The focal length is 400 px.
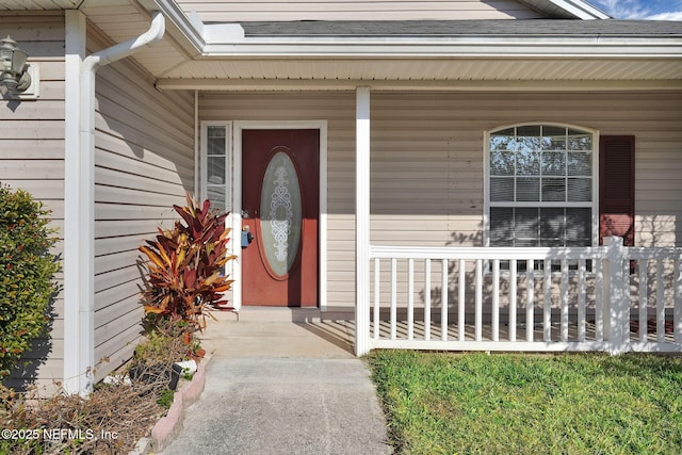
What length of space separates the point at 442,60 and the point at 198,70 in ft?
6.81

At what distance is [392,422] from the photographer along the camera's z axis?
241cm

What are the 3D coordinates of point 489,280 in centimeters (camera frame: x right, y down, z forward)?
(169, 60, 454)

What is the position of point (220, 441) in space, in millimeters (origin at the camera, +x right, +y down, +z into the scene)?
(-685, 1213, 2268)

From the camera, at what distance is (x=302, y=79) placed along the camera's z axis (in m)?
3.67

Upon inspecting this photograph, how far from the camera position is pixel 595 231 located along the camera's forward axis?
4473mm

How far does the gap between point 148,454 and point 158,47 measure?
2.72 meters

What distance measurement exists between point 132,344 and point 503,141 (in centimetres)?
423

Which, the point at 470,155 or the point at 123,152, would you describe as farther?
the point at 470,155

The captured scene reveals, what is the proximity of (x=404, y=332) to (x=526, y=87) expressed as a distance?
103 inches

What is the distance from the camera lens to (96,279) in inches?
105

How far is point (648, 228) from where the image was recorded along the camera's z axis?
4.51 metres

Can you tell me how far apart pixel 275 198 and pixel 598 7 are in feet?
14.1

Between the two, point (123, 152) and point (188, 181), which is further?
point (188, 181)

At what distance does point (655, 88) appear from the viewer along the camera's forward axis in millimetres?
3762

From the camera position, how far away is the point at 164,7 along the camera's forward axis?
255 centimetres

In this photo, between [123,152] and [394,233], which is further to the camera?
[394,233]

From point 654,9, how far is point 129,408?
804 inches

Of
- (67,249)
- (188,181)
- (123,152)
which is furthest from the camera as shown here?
(188,181)

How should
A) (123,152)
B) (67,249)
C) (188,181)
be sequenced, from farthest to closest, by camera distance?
(188,181), (123,152), (67,249)

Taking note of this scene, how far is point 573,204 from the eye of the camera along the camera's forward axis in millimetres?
4500

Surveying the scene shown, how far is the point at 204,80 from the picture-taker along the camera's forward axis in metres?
3.68

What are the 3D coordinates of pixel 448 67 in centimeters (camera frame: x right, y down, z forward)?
(91, -136, 341)
